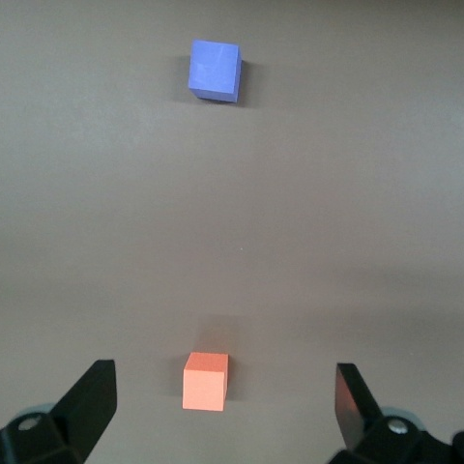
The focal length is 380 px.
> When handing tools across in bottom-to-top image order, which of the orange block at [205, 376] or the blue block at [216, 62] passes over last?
the blue block
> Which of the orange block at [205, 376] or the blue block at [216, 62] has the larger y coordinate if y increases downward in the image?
the orange block
